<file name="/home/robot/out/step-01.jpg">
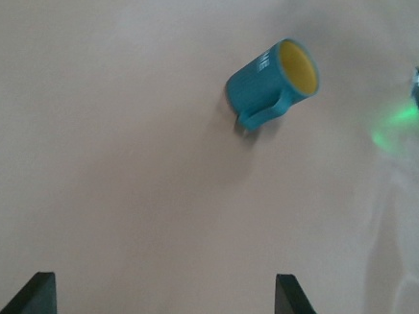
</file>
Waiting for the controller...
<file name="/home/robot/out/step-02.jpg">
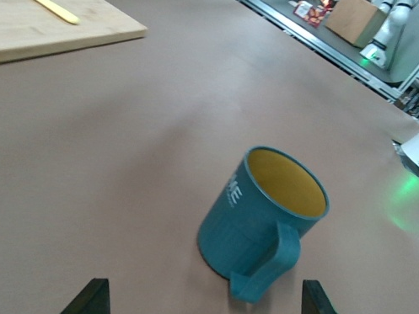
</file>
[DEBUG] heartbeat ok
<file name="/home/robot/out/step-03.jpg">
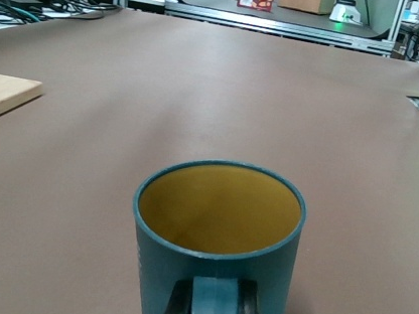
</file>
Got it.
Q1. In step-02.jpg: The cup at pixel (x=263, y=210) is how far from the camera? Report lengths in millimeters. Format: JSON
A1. {"value_mm": 233}

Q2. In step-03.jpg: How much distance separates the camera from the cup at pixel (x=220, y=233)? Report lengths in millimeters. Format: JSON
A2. {"value_mm": 209}

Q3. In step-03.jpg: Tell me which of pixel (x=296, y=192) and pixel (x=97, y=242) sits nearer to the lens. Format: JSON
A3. {"value": "pixel (x=296, y=192)"}

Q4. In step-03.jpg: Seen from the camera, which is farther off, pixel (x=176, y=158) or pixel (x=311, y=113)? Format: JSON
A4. {"value": "pixel (x=311, y=113)"}

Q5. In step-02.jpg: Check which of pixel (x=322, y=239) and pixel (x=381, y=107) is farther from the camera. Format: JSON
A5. {"value": "pixel (x=381, y=107)"}

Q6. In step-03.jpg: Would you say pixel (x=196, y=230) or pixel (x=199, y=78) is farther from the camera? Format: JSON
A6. {"value": "pixel (x=199, y=78)"}

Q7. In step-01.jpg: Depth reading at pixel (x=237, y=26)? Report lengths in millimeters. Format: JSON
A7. {"value_mm": 578}

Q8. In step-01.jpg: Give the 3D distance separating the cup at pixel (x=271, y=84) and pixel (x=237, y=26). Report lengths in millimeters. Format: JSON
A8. {"value_mm": 174}

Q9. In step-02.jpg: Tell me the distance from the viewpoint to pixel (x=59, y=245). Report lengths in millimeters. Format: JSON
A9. {"value_mm": 236}

